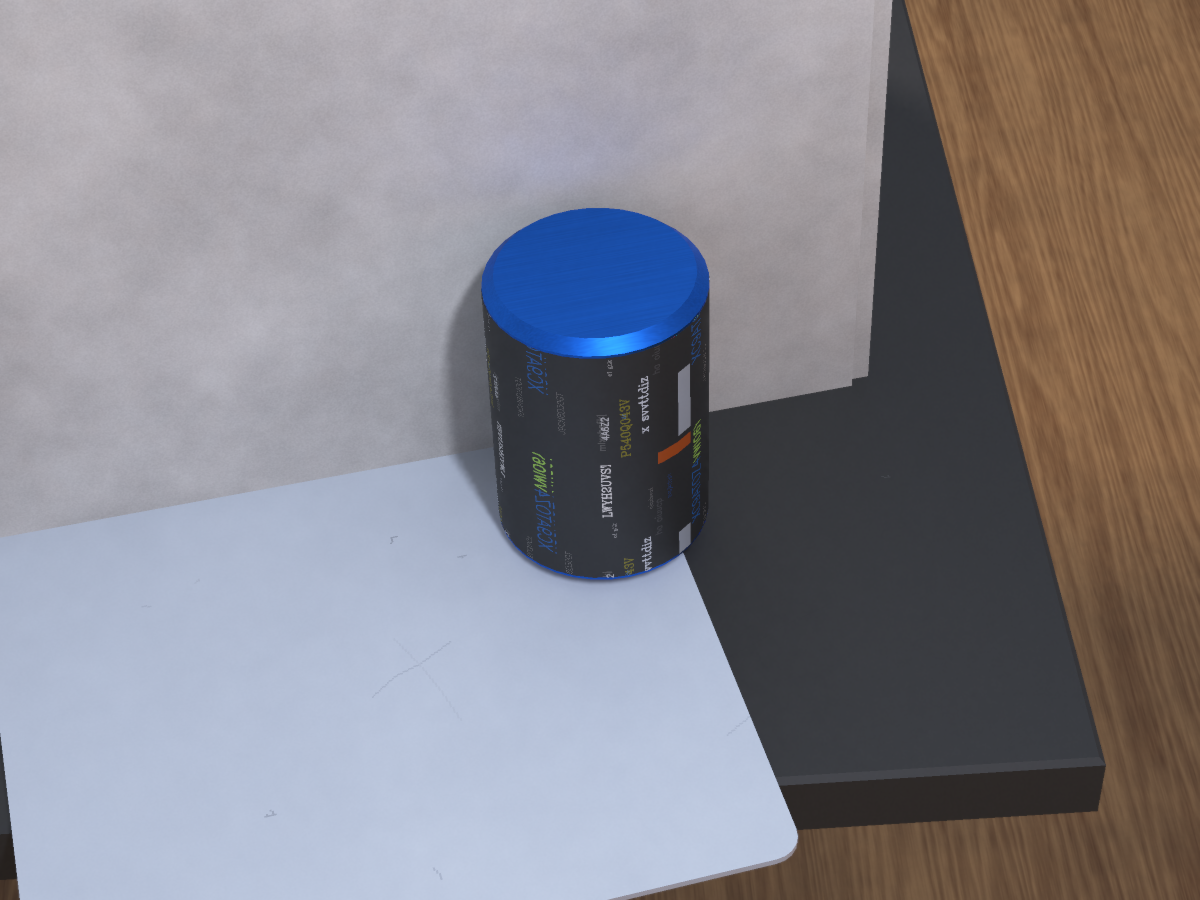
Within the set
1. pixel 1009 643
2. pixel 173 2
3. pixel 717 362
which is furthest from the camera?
pixel 717 362

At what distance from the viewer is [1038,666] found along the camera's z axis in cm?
81.2

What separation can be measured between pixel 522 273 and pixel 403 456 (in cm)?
12.0

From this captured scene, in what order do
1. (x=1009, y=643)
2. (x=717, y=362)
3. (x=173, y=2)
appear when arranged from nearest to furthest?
(x=173, y=2) < (x=1009, y=643) < (x=717, y=362)

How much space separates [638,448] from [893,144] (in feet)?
0.916

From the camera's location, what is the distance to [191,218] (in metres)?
0.792

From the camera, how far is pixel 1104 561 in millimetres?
2010

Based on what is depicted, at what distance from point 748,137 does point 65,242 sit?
0.228m

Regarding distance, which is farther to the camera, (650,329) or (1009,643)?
(1009,643)

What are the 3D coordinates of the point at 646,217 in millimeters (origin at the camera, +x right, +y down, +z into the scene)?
(15, -77, 810)

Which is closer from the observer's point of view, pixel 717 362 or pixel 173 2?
pixel 173 2

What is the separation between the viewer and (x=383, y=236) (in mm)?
815

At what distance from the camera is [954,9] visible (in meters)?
2.594

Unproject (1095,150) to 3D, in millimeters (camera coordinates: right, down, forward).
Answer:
(487, -295, 2410)

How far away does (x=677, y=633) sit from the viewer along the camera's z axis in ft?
2.704

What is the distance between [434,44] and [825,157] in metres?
0.148

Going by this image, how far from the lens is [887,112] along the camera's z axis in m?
1.037

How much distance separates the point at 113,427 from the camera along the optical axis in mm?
844

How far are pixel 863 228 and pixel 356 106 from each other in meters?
0.195

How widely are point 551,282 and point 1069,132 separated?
173.4cm

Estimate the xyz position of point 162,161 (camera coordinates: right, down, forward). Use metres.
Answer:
(-0.138, -0.091, 0.774)

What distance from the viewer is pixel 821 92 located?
0.818 m
